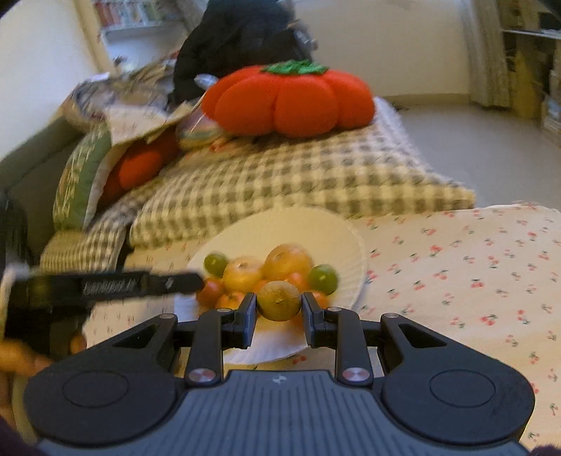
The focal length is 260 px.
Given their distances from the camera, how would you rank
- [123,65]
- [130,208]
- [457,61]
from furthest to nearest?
[457,61] → [123,65] → [130,208]

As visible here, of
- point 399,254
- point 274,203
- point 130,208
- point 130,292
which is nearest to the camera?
point 130,292

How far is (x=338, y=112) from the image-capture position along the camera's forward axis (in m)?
0.41

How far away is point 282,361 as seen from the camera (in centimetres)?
22.7

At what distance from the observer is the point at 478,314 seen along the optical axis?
0.19m

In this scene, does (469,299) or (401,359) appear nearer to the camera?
(401,359)

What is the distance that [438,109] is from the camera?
5.259 ft

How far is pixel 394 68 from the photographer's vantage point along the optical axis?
1.63 meters

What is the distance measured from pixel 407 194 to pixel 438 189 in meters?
0.05

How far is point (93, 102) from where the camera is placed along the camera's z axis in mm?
767

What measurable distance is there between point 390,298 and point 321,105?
1.069ft

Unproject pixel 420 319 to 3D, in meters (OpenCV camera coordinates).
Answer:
(0.137, 0.078, 0.217)

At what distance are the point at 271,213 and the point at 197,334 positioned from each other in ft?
0.90

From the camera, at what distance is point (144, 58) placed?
1.40 meters

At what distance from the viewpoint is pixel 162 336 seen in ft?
0.24

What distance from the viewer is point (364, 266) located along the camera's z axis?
0.23m

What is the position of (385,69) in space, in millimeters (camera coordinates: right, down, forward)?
(878, -1379, 1667)

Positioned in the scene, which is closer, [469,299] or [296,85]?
[469,299]

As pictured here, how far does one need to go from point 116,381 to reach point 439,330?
0.25 meters

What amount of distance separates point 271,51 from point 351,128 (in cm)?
66.2

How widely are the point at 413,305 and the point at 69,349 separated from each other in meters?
0.30

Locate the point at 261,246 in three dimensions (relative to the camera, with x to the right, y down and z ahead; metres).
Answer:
(-0.022, 0.010, 0.332)

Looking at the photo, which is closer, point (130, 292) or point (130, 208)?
point (130, 292)
